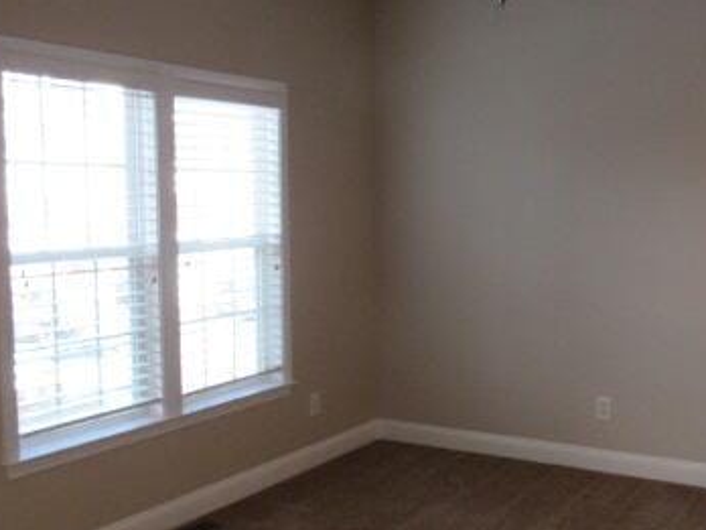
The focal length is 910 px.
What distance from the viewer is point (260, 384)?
4499 millimetres

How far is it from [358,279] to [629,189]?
5.19ft

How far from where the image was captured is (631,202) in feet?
14.6

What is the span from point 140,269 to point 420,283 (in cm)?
186

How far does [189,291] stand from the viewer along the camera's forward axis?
4033 millimetres

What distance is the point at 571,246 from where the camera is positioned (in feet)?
15.2

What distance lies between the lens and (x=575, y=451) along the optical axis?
4682mm

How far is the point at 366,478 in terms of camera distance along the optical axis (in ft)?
15.0

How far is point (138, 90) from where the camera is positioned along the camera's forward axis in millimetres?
3683

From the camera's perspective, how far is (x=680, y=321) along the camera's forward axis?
171 inches

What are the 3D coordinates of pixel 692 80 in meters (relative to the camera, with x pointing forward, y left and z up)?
(4.23, -1.61, 0.87)

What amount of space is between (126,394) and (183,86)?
1.31 m

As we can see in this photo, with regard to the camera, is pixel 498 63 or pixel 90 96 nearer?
pixel 90 96

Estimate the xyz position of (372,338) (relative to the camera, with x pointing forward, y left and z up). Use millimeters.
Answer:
(5276, -115, -428)

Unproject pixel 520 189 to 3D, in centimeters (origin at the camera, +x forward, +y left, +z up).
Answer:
(475, -89, 39)

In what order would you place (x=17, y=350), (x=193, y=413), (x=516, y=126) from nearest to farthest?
(x=17, y=350) < (x=193, y=413) < (x=516, y=126)

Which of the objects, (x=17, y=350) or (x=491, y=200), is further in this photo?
(x=491, y=200)

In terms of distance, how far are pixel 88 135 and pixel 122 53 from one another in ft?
1.18

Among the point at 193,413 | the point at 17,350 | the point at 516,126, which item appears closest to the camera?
the point at 17,350

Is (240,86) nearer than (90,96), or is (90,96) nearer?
(90,96)

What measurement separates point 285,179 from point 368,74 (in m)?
0.99

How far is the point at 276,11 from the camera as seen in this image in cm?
444

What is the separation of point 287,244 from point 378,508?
137 cm
